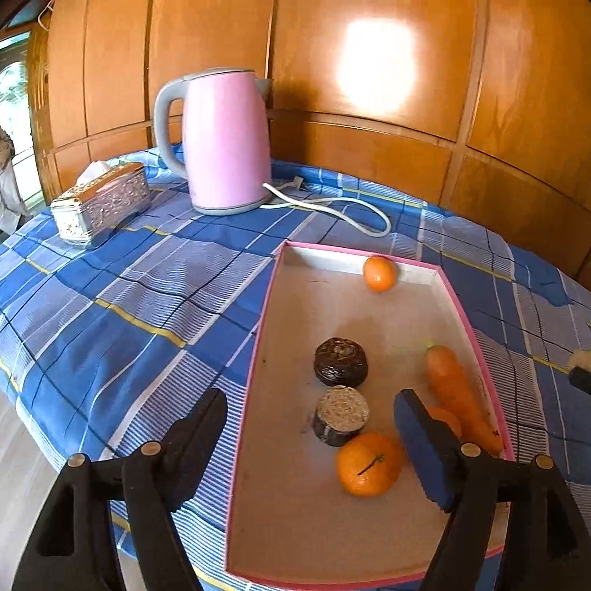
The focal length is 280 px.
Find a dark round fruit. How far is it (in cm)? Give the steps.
Pixel: (340, 362)
Edges: (314, 360), (367, 364)
Span in the image = √((367 - 314)² + (364 - 360)²) = 53 px
Actual span ≈ 4.0 cm
Depth = focal length · actual span / span in the image = 280 · 4.0 / 53 = 21.1 cm
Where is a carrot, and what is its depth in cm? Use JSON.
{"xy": [447, 378], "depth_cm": 20.0}
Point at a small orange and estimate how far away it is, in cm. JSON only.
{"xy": [378, 272], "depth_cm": 28.8}
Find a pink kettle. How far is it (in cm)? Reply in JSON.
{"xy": [227, 154], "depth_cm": 35.9}
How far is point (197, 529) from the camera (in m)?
0.129
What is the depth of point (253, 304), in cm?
27.5
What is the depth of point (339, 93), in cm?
40.7
